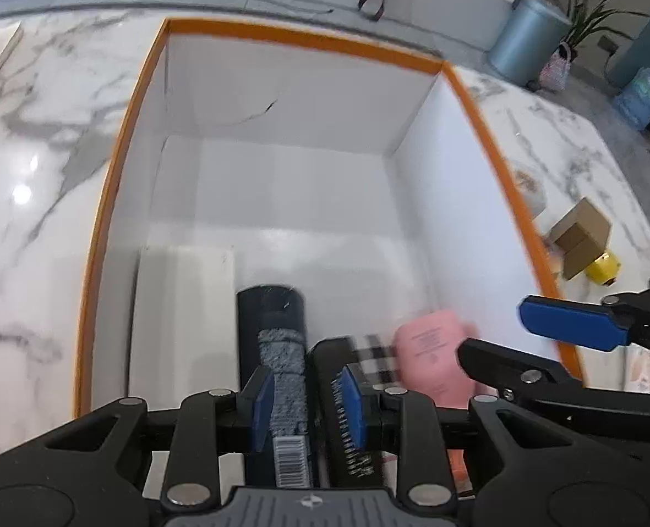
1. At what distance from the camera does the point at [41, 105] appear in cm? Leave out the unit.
30.8
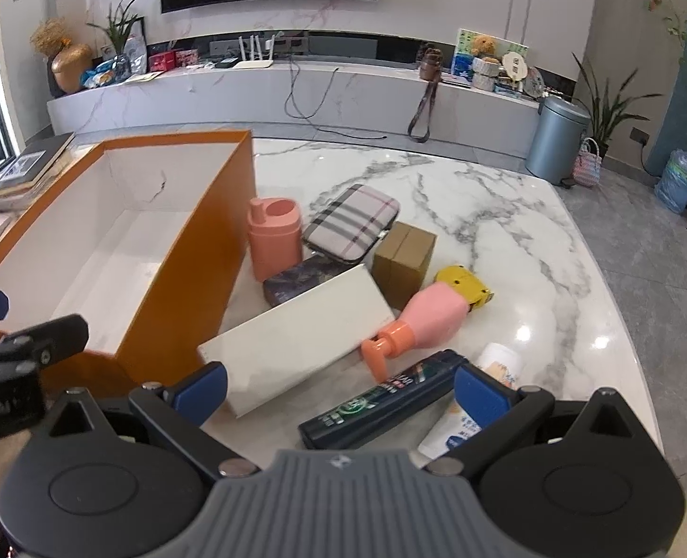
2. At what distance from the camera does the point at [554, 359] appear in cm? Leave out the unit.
30.4
